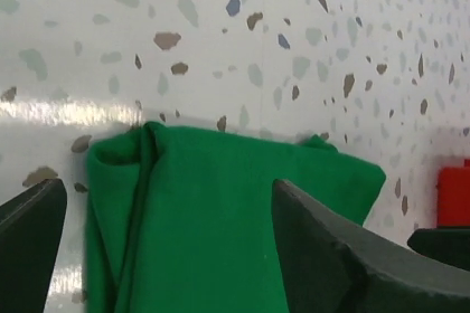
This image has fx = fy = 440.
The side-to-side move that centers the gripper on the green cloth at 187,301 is 0.6 cm to the right.
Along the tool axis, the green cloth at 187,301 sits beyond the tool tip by 1.6 cm.
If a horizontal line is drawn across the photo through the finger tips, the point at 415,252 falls below it.
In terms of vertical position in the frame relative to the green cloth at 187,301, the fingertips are further up.
